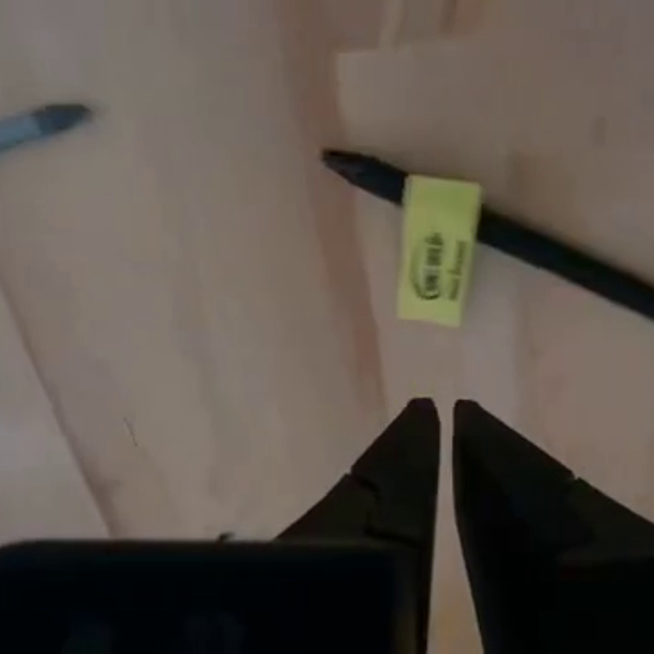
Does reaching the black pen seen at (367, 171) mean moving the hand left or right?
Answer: left
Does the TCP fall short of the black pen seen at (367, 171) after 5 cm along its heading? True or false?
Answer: true
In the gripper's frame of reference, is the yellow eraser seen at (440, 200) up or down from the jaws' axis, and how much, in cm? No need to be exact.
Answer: up by 3
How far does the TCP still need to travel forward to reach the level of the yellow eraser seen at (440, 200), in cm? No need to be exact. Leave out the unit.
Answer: 8
